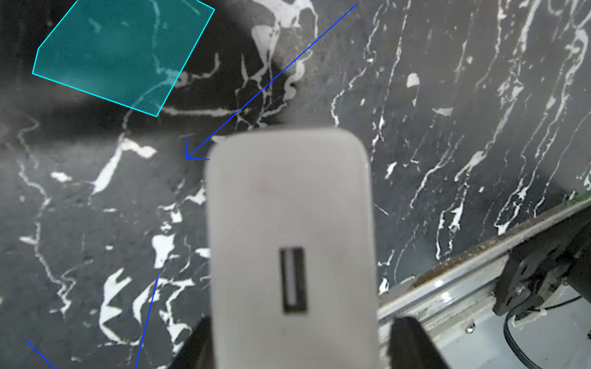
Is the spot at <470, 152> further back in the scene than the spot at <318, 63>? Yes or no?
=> yes
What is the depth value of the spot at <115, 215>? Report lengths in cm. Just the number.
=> 13.3
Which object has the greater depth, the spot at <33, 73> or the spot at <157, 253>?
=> spot at <157, 253>
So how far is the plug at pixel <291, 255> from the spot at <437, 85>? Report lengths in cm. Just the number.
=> 11.4
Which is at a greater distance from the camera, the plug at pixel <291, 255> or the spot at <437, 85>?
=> spot at <437, 85>
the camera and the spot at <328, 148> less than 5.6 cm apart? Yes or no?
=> no
